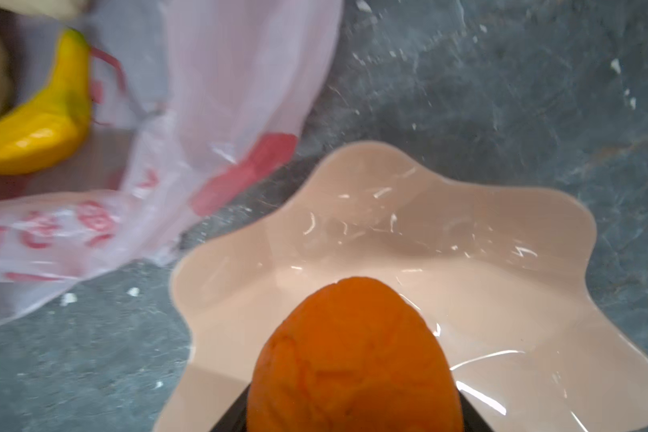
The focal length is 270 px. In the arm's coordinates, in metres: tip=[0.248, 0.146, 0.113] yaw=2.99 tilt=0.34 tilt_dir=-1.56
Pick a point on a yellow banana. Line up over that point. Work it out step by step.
Yellow banana: pixel (37, 135)
Where the gripper would land: (360, 293)
Gap right in the image ≈ -0.198 m
Gap up in the image ≈ 0.101 m
Image right, in the arm's axes = (cos(yaw), sin(yaw)) = (cos(2.99), sin(2.99)) = (-0.989, 0.151)
Image up, in the arm's axes = (-sin(yaw), cos(yaw)) = (-0.151, -0.989)
Move = gap right · image right + gap up · image up = -0.198 · (-0.989, 0.151) + 0.101 · (-0.151, -0.989) = (0.181, -0.130) m
New position = tip + move = (0.248, 0.146) + (0.181, -0.130) = (0.429, 0.016) m
Length of the move = √(0.181² + (-0.130)²) = 0.223 m
Lined up before moving (within 0.02 m)? 0.223 ≥ 0.02, so no
